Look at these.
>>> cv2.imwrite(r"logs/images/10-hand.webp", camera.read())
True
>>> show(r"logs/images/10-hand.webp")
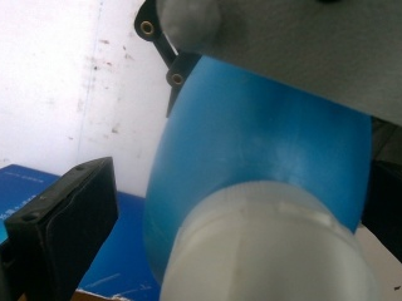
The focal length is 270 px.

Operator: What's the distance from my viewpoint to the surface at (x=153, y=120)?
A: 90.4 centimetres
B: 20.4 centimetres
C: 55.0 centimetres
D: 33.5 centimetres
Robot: D
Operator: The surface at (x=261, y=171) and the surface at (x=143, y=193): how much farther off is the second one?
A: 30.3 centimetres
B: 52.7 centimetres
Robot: A
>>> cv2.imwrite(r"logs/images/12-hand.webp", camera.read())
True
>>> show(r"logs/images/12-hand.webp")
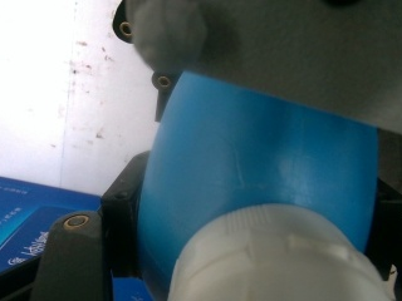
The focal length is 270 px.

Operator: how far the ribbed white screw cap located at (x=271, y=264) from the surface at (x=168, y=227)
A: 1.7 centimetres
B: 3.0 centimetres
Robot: B
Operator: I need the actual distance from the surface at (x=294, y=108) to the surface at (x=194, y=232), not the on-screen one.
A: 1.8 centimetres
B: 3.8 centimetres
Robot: B
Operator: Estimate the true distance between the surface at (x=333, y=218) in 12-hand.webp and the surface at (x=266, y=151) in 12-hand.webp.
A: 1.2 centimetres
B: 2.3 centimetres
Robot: B
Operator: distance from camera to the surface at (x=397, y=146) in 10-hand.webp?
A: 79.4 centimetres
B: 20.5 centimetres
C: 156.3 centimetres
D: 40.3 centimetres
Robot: D
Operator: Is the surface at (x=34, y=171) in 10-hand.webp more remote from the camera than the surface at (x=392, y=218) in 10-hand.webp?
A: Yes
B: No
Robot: A
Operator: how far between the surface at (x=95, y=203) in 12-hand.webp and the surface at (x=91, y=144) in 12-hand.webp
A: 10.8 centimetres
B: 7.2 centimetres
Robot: B
